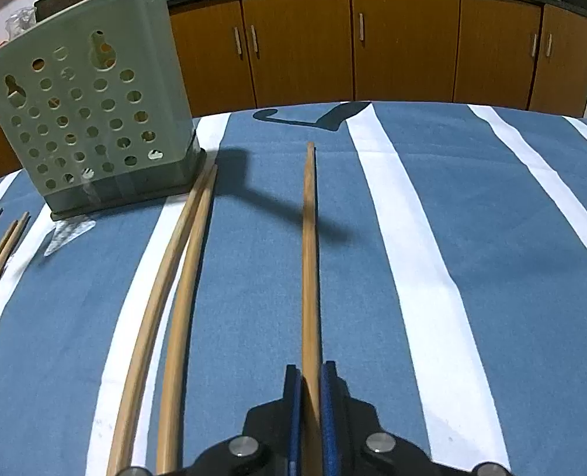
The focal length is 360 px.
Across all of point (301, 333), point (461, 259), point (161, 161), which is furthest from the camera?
point (161, 161)

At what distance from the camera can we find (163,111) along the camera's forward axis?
19.7 cm

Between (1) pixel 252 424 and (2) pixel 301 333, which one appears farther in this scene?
(2) pixel 301 333

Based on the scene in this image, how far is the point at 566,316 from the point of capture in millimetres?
131

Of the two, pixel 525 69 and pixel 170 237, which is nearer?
pixel 170 237

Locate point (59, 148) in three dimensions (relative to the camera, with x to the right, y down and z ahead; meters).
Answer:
(-0.158, -0.066, 0.202)

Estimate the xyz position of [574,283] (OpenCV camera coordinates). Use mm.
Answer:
(147, 18, 144)

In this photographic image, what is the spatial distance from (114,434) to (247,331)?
72 millimetres

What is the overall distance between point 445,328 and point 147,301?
0.139 m

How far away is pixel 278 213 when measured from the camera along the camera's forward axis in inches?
8.08

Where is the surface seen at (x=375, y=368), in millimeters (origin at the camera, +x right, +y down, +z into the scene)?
(31, 49, 127)

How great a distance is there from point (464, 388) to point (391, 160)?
16.6 centimetres

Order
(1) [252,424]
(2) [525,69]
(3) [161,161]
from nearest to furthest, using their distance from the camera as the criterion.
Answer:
(1) [252,424] < (3) [161,161] < (2) [525,69]

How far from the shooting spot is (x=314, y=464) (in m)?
0.100

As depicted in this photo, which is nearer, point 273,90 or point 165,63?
point 165,63

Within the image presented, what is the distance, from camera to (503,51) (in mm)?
1139

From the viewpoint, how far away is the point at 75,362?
14.2 centimetres

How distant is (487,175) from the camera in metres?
0.222

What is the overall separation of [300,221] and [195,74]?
4.180 feet

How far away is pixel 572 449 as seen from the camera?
3.39 inches

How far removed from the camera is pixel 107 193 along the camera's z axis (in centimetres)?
23.2

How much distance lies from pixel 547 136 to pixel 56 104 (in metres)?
0.400

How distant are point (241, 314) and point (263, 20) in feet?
4.161
